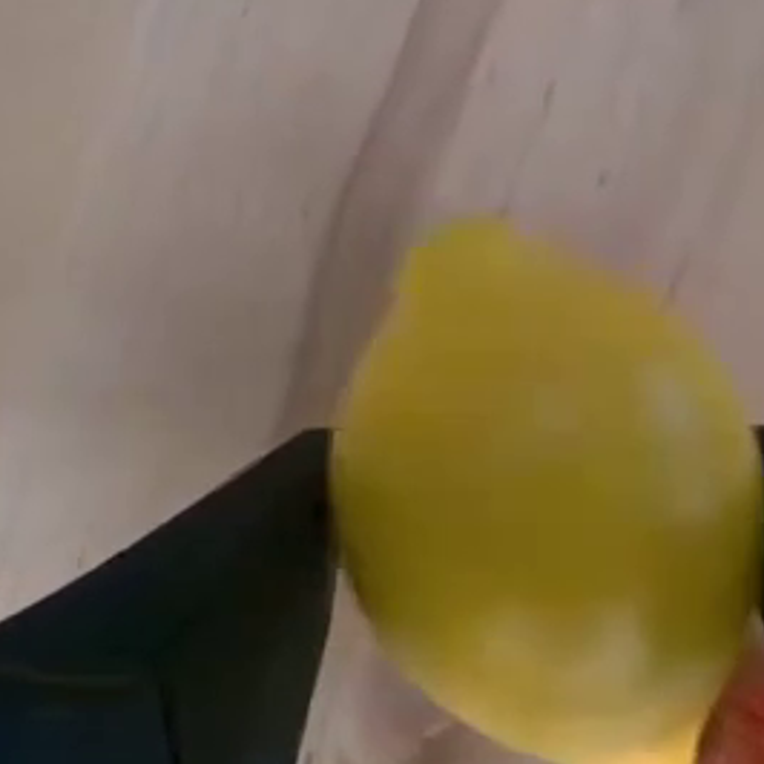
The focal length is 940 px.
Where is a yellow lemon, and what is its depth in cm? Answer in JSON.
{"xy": [544, 458], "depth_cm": 8.4}
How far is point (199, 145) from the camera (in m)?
0.12
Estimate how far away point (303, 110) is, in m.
0.12
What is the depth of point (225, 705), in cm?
6.9
